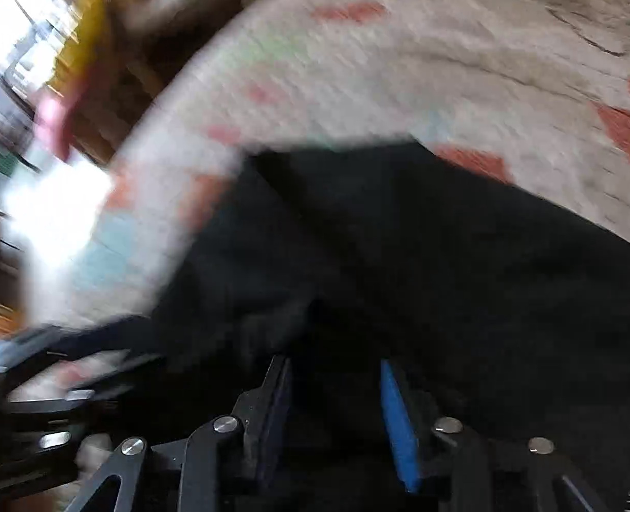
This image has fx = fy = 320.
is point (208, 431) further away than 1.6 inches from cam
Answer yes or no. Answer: Yes.
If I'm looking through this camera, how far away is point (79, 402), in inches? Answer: 4.0 inches.
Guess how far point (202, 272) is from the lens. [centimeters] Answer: 17.3 centimeters.
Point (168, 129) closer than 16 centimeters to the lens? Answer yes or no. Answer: No.
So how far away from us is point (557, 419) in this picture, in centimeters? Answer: 9.0 centimeters.
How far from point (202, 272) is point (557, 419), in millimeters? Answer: 195 millimeters.
